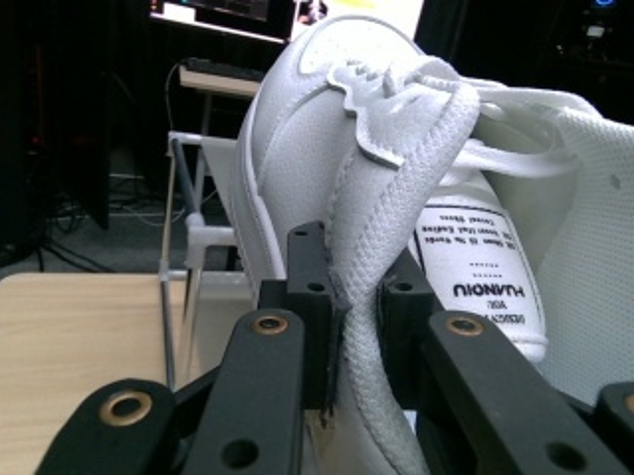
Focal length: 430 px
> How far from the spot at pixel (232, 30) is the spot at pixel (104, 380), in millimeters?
1819 millimeters or so.
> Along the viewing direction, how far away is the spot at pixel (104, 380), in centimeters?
It's 38.7 centimeters away.
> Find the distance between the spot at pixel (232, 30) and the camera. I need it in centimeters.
186.8 centimeters.
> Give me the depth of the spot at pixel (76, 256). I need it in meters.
That's 1.622 meters.
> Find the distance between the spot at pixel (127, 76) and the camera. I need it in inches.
Close to 78.8 inches.
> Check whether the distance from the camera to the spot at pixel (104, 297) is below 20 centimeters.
no
